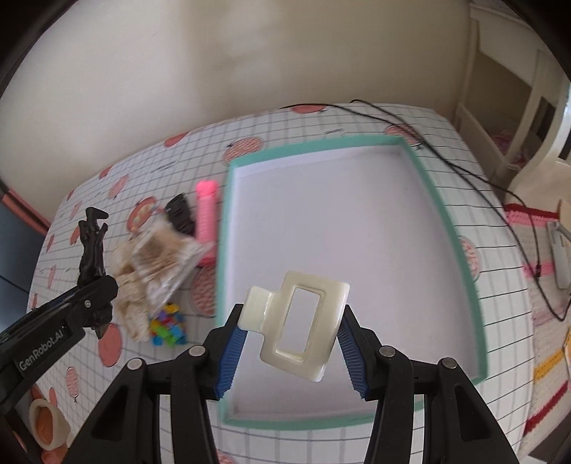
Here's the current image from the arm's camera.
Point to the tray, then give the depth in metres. (456, 246), 0.16 m
